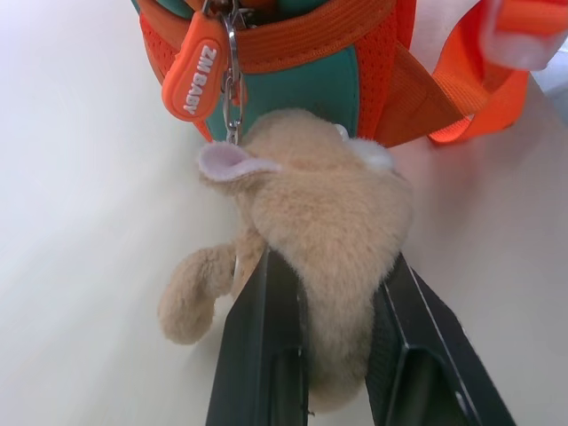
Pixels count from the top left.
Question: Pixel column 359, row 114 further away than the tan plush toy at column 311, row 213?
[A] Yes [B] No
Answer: [A] Yes

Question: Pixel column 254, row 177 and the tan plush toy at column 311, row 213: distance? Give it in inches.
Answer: 0.7 inches.

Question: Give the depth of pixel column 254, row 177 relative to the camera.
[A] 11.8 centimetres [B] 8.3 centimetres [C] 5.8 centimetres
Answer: [B] 8.3 centimetres

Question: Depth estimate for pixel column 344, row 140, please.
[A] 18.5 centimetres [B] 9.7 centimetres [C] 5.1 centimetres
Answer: [B] 9.7 centimetres

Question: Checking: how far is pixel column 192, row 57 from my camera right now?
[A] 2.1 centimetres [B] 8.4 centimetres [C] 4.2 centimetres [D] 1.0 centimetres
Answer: [B] 8.4 centimetres

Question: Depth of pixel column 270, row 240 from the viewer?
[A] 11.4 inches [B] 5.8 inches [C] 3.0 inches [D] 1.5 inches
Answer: [C] 3.0 inches

